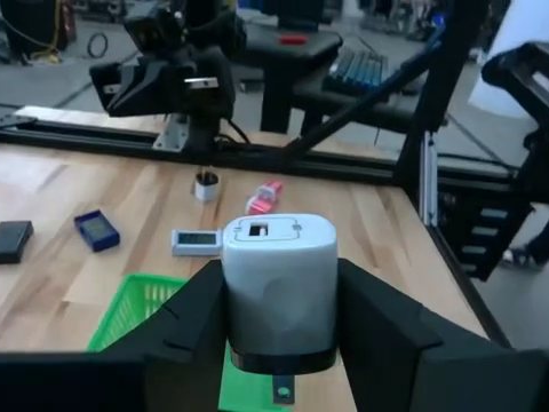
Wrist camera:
### what length is the white charger @ x=279, y=246
No need to be exact.
Roughly 4 centimeters

### Estimate the distance from the camera to the white charger @ x=279, y=246. No need to be exact.
Roughly 8 centimeters

